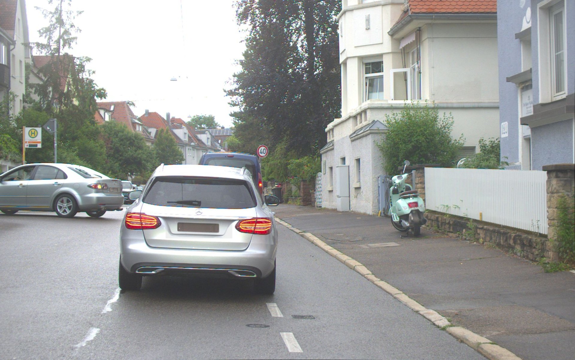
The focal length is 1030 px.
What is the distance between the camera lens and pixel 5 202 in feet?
88.6

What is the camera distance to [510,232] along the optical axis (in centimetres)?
1607

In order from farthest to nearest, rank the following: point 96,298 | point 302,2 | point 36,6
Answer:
point 36,6 > point 302,2 > point 96,298

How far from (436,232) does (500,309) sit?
9881mm

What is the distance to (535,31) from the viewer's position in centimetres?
2062

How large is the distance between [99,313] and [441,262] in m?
6.88

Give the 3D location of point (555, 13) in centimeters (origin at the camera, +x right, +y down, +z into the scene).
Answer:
(448, -268, 1705)

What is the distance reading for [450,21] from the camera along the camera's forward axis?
28.4m

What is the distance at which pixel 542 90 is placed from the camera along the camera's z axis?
67.2 ft

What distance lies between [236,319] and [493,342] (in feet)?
8.44

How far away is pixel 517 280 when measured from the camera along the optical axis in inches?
505

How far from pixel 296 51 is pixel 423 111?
16306mm

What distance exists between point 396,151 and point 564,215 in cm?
1438

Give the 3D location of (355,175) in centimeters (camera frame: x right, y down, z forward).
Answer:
(215, -4, 3170)

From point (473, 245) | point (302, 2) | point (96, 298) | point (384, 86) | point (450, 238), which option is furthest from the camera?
point (302, 2)

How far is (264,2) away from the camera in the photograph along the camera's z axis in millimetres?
42170

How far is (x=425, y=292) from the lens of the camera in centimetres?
1216

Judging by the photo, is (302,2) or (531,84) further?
(302,2)

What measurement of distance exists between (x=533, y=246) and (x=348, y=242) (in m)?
5.59

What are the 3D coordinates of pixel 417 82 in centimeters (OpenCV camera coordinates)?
(399, -283, 3109)

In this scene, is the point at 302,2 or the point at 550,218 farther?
the point at 302,2

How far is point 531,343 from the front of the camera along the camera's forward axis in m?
8.48
